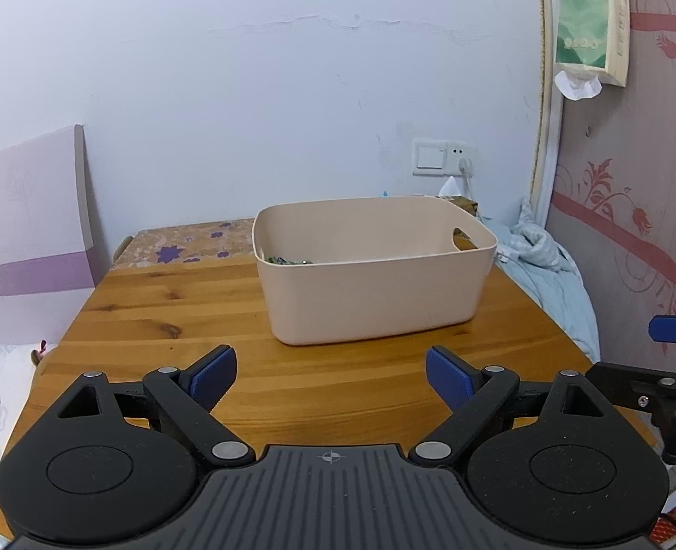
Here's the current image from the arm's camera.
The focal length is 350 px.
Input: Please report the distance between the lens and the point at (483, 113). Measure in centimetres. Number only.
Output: 75.5
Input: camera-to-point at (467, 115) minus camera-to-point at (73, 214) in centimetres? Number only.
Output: 14.7
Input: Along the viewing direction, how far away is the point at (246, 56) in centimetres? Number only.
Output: 60.7
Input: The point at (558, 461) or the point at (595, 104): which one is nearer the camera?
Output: point at (558, 461)
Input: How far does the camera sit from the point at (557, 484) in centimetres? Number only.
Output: 4.4
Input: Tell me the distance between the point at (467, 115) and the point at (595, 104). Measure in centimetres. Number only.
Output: 35.1
